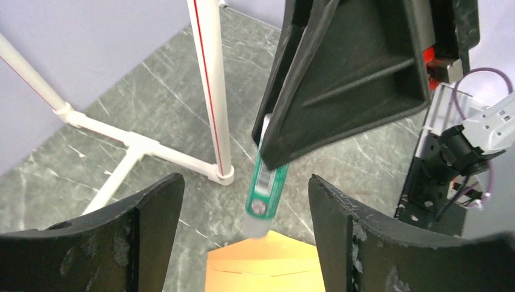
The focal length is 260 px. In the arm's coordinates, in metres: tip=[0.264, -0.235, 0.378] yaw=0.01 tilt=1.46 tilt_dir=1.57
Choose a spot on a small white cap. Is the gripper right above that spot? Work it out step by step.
Small white cap: pixel (256, 226)
Where the gripper would land: (245, 182)
Offset right in the picture ≈ 0.007 m
Offset up in the picture ≈ -0.021 m
Picture right, in the arm's axes = (cos(yaw), sin(yaw)) = (cos(0.01), sin(0.01)) = (1.000, 0.010)
Picture up, in the arm's axes = (-sin(yaw), cos(yaw)) = (-0.010, 1.000)
Move = offset right × picture right + offset up × picture up = 0.007 × (1.000, 0.010) + (-0.021) × (-0.010, 1.000) = (0.007, -0.021) m
Goal = tip + move = (0.264, -0.235) + (0.007, -0.021) = (0.271, -0.256) m
Length of the move = √(0.007² + (-0.021)²) = 0.022 m
Lined up (within 0.02 m)? 0.022 ≥ 0.02, so no
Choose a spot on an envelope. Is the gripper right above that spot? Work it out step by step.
Envelope: pixel (269, 264)
Where the gripper would land: (245, 182)
Offset right in the picture ≈ 0.050 m
Offset up in the picture ≈ 0.010 m (measured in the arm's xy plane; from this camera angle, the point appears below the landing spot)
Picture right, in the arm's axes = (cos(yaw), sin(yaw)) = (cos(0.01), sin(0.01)) = (1.000, 0.010)
Picture up, in the arm's axes = (-sin(yaw), cos(yaw)) = (-0.010, 1.000)
Move = offset right × picture right + offset up × picture up = 0.050 × (1.000, 0.010) + 0.010 × (-0.010, 1.000) = (0.050, 0.011) m
Goal = tip + move = (0.264, -0.235) + (0.050, 0.011) = (0.314, -0.224) m
Length of the move = √(0.050² + 0.011²) = 0.051 m
Lined up (within 0.02 m)? 0.051 ≥ 0.02, so no
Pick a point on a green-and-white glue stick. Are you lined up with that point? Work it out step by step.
Green-and-white glue stick: pixel (269, 179)
Where the gripper would land: (245, 182)
Offset right in the picture ≈ 0.012 m
Offset up in the picture ≈ -0.003 m
Picture right, in the arm's axes = (cos(yaw), sin(yaw)) = (cos(0.01), sin(0.01)) = (1.000, 0.010)
Picture up, in the arm's axes = (-sin(yaw), cos(yaw)) = (-0.010, 1.000)
Move = offset right × picture right + offset up × picture up = 0.012 × (1.000, 0.010) + (-0.003) × (-0.010, 1.000) = (0.012, -0.003) m
Goal = tip + move = (0.264, -0.235) + (0.012, -0.003) = (0.276, -0.238) m
Length of the move = √(0.012² + (-0.003)²) = 0.012 m
Lined up (within 0.02 m)? 0.012 < 0.02, so yes
